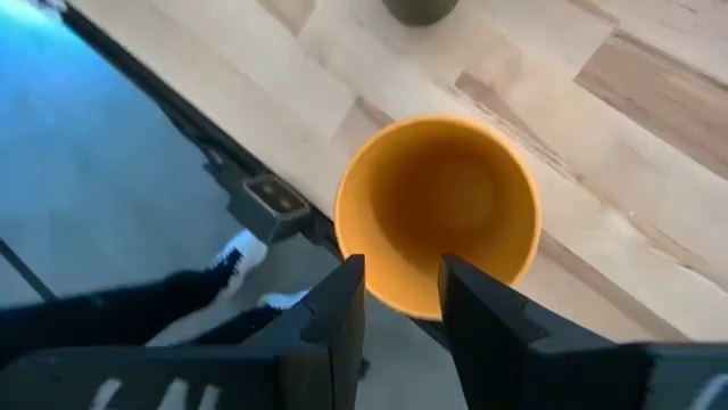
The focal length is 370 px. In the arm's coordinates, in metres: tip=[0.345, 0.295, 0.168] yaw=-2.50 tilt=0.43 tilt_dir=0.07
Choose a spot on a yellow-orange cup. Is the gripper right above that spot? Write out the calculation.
Yellow-orange cup: at (436, 197)
Going straight down, the gripper lands at: (471, 204)
Gap right in the image ≈ -0.026 m
Gap up in the image ≈ 0.004 m
Image right, in the arm's axes = (cos(yaw), sin(yaw)) = (cos(-2.50), sin(-2.50)) = (-0.801, -0.598)
Image up, in the arm's axes = (-sin(yaw), cos(yaw)) = (0.598, -0.801)
Move = gap right · image right + gap up · image up = -0.026 · (-0.801, -0.598) + 0.004 · (0.598, -0.801) = (0.023, 0.012) m
Target = tip + move = (0.345, 0.295) + (0.023, 0.012) = (0.368, 0.307) m
Length of the move = √(0.023² + 0.012²) = 0.026 m
Lined up (within 0.02 m)? 0.026 ≥ 0.02, so no
